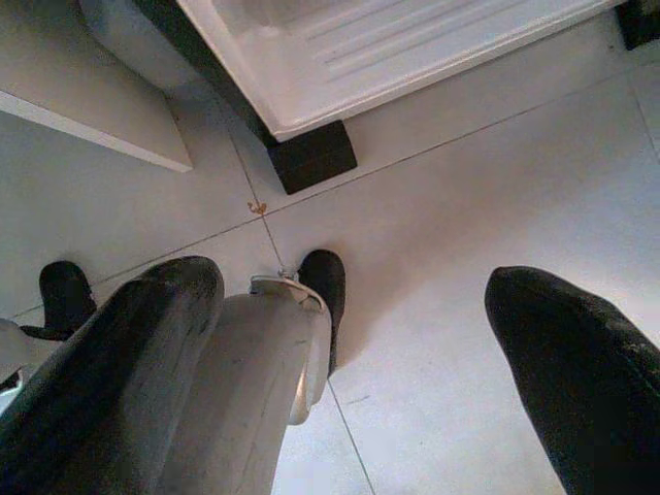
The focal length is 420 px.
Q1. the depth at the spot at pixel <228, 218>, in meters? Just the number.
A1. 0.630

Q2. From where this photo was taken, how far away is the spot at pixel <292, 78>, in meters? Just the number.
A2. 0.497

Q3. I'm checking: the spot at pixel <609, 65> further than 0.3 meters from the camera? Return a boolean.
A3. True

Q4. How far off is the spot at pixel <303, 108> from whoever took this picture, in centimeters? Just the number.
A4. 50.4

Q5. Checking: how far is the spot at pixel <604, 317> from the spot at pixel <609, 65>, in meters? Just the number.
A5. 0.680

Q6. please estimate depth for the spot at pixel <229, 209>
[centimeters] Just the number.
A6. 62.9

